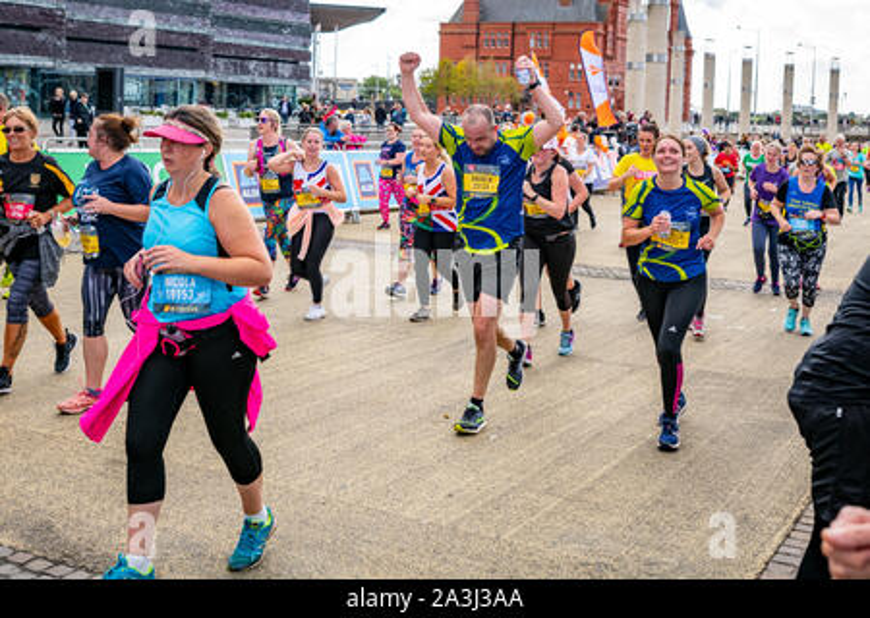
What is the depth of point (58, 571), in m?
4.37
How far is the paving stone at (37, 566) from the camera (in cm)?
442.6
